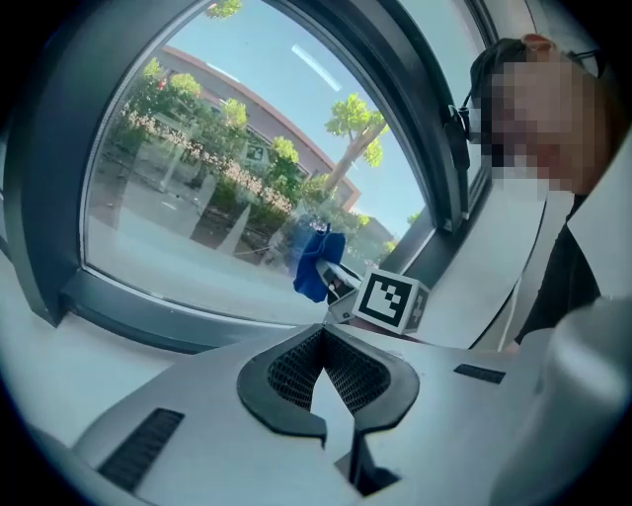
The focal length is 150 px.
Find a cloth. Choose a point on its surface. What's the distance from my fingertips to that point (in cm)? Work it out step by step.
Where the fingertips would meet: at (329, 320), depth ≈ 11.0 cm
Cloth: at (313, 262), depth ≈ 28.2 cm
Ahead = object depth - fingertip depth = 28.2 - 11.0 = 17.2 cm
Right of the fingertips ≈ -1.9 cm
Down from the fingertips ≈ -3.3 cm
Distance = √(ahead² + right² + down²) = √(17.2² + (-1.9)² + (-3.3)²) = 17.6 cm
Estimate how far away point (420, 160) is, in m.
0.292
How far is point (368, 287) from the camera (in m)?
0.176
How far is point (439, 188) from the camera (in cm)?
34.2
